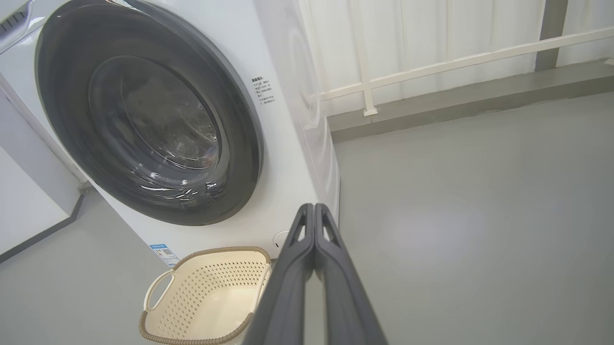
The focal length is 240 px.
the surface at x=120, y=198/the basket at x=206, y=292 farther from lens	the basket at x=206, y=292
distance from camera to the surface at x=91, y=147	21 inches
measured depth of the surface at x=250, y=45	15 inches
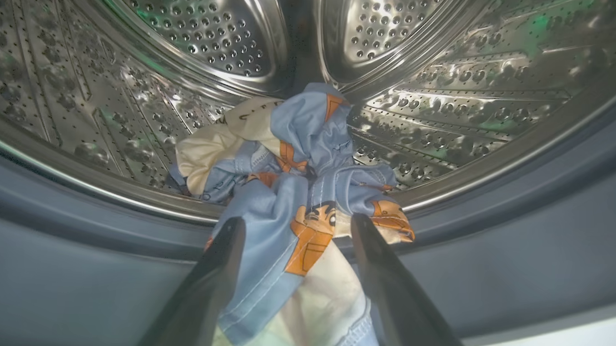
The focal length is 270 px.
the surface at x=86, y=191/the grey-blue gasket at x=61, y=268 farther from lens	the surface at x=86, y=191
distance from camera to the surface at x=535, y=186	6 inches
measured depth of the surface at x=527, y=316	5 inches
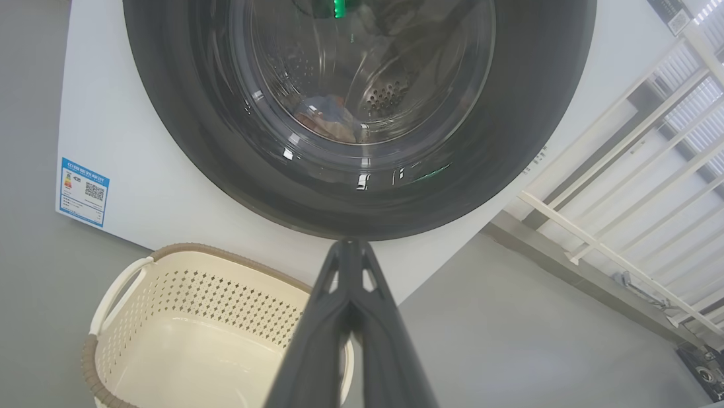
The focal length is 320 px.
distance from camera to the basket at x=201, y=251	18 inches
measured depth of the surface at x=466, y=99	15 inches
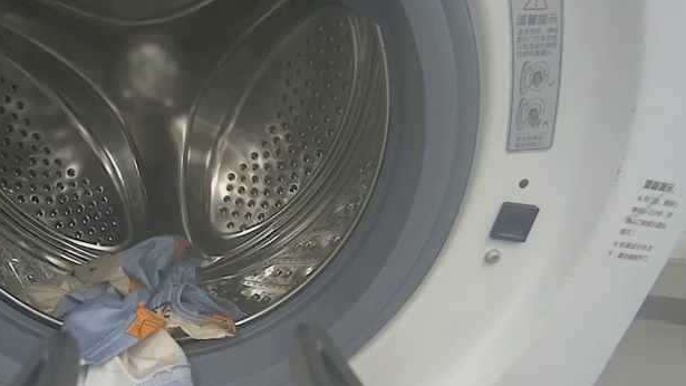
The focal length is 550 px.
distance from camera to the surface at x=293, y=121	25 inches
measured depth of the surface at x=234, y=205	26 inches
